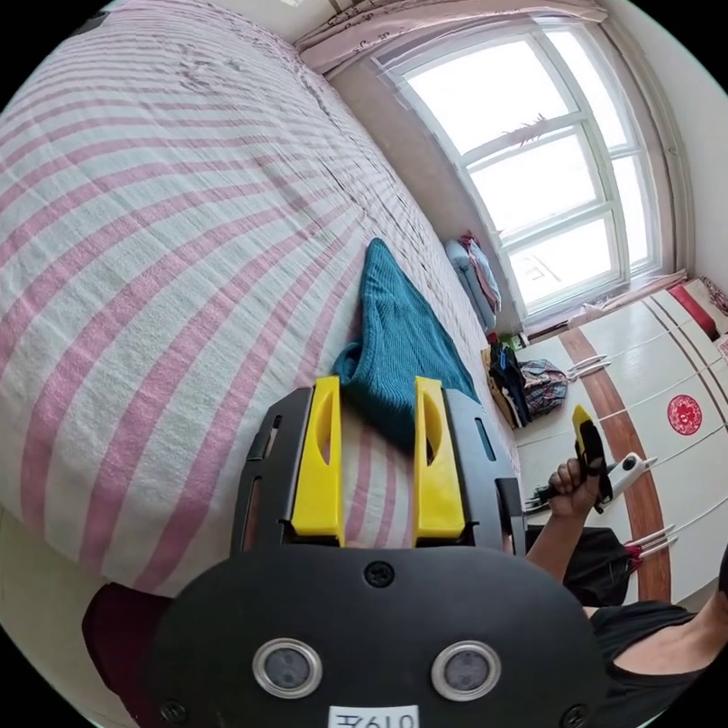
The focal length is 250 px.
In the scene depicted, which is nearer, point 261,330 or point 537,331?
point 261,330

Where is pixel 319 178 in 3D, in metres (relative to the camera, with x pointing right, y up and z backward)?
(-0.079, 0.322, -0.371)

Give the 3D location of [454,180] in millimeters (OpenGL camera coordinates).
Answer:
(711, 1488, -1661)

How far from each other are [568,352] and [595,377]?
398mm

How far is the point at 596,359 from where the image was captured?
1723mm

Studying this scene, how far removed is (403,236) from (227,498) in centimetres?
81.6

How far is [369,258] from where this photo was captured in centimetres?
37.9

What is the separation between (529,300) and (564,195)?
1.309 meters

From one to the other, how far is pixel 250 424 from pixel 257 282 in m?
0.109

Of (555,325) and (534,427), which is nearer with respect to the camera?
(534,427)

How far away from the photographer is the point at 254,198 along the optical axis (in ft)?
0.709

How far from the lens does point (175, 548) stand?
0.244 ft

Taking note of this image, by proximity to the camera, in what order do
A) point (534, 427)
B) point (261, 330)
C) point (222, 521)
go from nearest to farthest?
1. point (222, 521)
2. point (261, 330)
3. point (534, 427)

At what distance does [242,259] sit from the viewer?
17.4 cm

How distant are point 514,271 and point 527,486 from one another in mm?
2189

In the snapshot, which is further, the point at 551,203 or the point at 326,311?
the point at 551,203

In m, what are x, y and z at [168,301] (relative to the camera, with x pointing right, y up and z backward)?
(-0.106, 0.035, -0.112)

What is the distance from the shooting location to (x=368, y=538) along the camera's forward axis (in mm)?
168

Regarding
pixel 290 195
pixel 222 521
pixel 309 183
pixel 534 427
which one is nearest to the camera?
pixel 222 521

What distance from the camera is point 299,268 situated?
23.9 cm

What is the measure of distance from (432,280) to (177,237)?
2.629ft

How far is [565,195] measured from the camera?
1773 millimetres

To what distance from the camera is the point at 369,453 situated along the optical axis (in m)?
0.211
